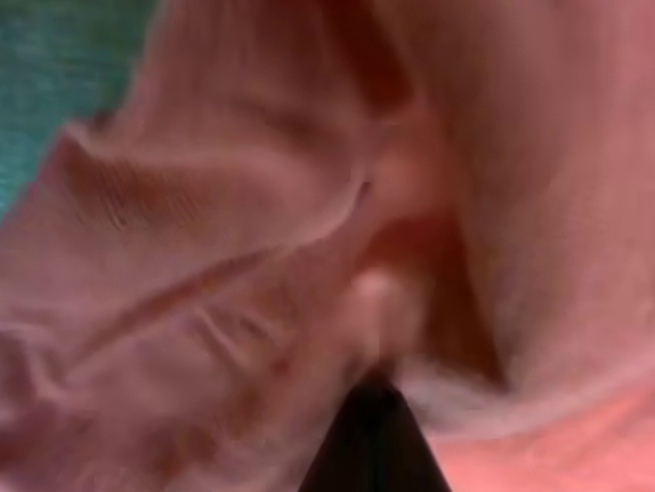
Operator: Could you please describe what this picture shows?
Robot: It is a blurry close-up of crumpled pinkish-red fabric with a dark gripper tip touching or near it, and a patch of teal-green in the upper left corner.
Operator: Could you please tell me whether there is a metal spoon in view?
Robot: No, there isn't.
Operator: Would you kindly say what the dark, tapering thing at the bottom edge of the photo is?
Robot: It appears to be the tip of the gripper holding the camera.
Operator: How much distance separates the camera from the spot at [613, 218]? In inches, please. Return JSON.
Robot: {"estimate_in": 3.4}
